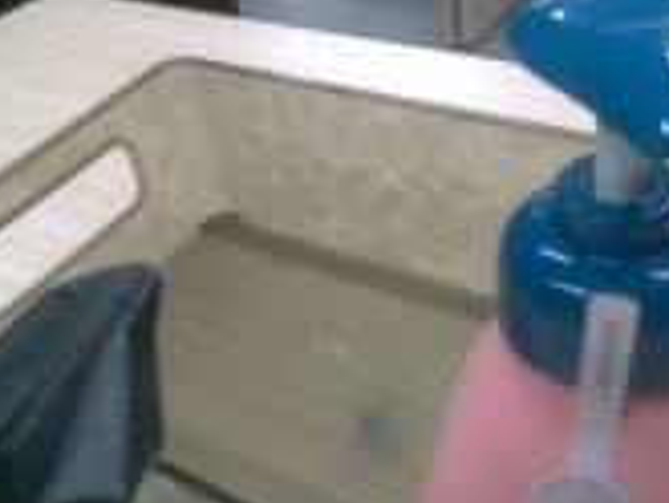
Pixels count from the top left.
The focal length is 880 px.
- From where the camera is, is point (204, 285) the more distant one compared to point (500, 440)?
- yes
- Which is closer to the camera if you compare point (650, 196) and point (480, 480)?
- point (650, 196)
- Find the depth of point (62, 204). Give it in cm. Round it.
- roughly 42 cm
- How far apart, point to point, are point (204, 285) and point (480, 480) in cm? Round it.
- roughly 22 cm
